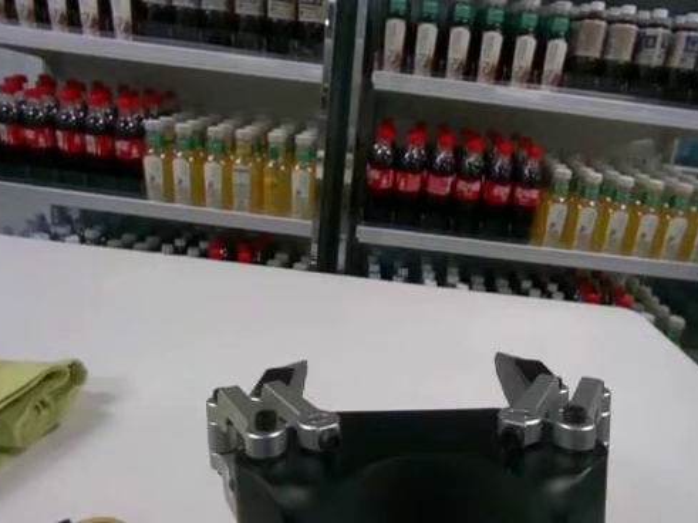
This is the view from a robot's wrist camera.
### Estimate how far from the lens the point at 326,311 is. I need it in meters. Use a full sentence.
Measured from the camera, the point at 326,311 is 0.557 m away.

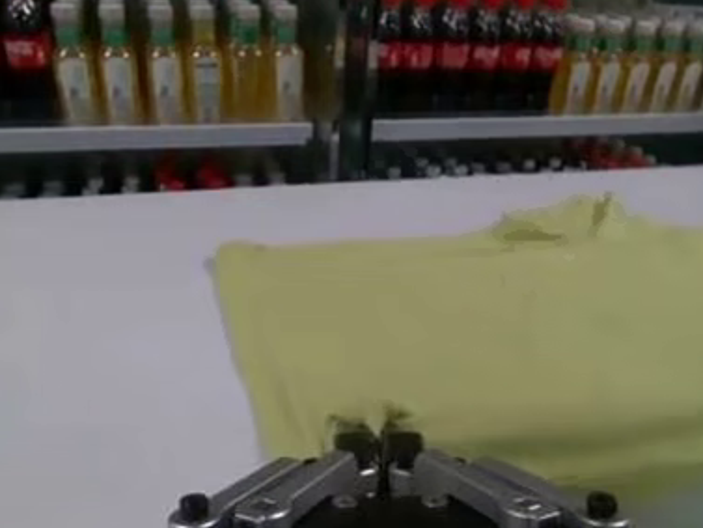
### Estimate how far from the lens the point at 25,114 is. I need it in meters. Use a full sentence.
Measured from the camera, the point at 25,114 is 1.023 m away.

